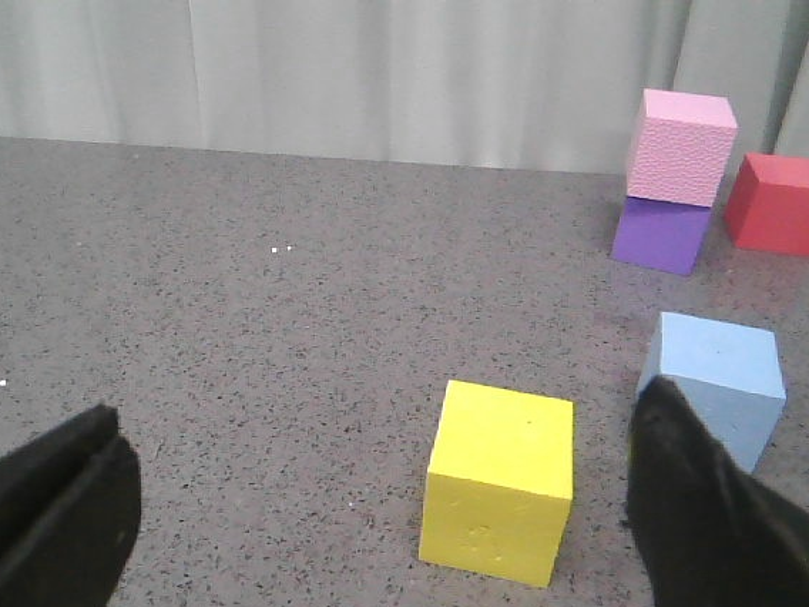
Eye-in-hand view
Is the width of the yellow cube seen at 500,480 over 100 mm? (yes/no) no
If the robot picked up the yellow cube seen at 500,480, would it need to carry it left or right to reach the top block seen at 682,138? right
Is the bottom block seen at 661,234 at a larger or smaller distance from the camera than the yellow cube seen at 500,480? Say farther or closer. farther
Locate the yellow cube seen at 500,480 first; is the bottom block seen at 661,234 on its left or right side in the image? right
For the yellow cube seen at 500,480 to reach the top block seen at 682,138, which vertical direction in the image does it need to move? up
